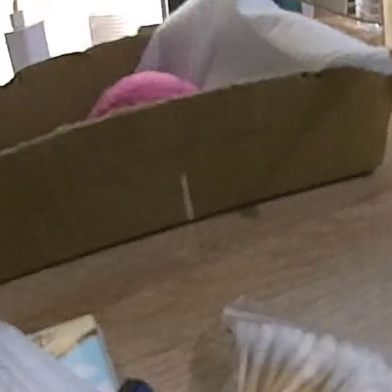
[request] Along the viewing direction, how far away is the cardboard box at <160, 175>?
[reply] 19.1 cm.
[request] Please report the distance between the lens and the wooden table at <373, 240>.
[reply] 18.6 cm.
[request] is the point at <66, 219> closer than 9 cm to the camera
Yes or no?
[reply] No.
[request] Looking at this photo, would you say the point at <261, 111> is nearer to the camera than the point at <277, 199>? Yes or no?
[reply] Yes.
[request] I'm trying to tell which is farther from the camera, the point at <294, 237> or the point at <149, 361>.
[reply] The point at <294, 237>.
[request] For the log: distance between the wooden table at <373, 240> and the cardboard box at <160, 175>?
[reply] 10.0 cm.
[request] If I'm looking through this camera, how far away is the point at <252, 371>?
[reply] 11.4 cm.
